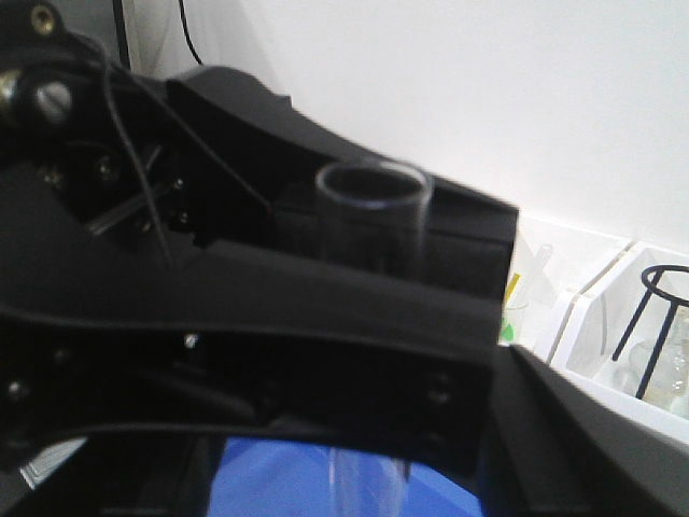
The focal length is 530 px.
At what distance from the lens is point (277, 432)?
0.08m

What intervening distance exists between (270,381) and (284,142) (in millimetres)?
52

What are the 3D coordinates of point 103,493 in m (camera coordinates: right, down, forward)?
(-0.035, 0.037, 0.079)

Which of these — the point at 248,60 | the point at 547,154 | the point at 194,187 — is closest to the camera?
the point at 194,187

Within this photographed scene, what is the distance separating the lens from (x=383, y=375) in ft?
0.24

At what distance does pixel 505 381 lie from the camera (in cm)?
9.5

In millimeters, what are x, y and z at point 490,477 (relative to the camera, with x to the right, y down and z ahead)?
(24, 39, 89)

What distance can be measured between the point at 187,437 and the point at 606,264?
1.834 ft

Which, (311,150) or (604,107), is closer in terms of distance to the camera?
(311,150)

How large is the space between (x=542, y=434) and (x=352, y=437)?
0.098 ft

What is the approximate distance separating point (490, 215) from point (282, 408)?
0.186ft

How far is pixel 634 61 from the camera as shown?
562mm

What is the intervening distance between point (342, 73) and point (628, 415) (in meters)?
0.61

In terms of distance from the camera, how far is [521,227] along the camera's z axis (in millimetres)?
689

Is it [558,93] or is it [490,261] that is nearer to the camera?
[490,261]

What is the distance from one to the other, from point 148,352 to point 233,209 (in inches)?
2.11

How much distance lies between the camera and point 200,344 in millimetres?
74

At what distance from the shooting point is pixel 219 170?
4.52 inches

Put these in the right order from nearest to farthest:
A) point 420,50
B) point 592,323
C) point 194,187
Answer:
point 194,187 < point 592,323 < point 420,50

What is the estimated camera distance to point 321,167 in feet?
0.36

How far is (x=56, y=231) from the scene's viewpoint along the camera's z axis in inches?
3.06

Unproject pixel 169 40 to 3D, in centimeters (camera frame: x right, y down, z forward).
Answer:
(-33.6, -39.2, 103.7)

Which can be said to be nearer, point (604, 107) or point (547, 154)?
point (604, 107)
